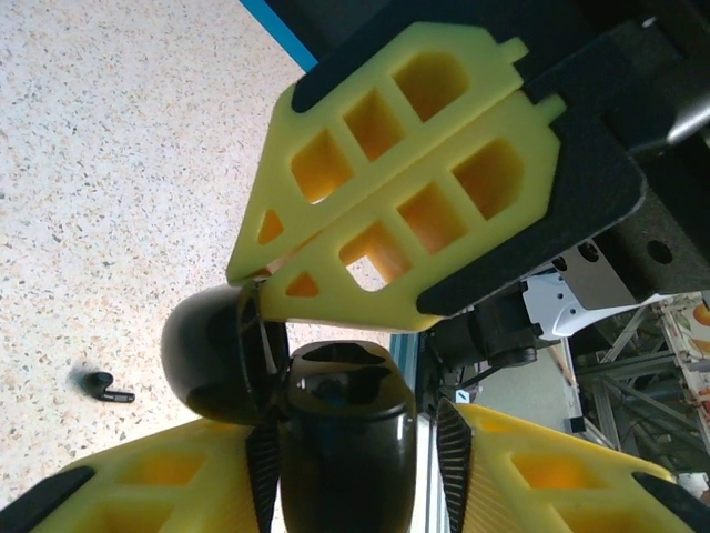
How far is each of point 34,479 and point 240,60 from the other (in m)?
0.423

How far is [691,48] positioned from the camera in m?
0.064

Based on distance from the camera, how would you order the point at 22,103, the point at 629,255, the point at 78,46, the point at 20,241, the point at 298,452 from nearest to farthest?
the point at 298,452 → the point at 629,255 → the point at 20,241 → the point at 22,103 → the point at 78,46

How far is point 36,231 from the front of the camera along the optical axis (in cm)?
26.2

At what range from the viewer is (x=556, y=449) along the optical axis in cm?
6.8

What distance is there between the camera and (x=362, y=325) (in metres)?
0.076

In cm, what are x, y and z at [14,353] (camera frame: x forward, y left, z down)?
(23.2, 18.5, 4.8)

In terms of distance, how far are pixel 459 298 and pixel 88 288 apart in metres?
0.274

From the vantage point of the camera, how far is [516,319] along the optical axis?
452mm

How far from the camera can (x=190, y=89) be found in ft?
1.317

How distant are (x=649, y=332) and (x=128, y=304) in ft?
11.603

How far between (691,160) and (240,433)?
0.097 meters

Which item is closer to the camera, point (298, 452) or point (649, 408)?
point (298, 452)

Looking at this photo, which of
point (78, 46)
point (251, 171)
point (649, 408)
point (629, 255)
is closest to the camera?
point (629, 255)

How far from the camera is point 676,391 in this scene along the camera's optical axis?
2.768 m

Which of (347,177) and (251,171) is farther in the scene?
(251,171)

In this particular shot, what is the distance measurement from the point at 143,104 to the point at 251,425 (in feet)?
1.182

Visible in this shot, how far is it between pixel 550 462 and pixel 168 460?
59 millimetres

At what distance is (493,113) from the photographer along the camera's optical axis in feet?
0.227

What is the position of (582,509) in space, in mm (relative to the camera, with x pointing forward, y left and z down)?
(55, -29, 31)

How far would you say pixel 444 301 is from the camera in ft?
0.235

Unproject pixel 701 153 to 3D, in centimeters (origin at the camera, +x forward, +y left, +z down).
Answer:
(8.0, -6.5, -2.1)
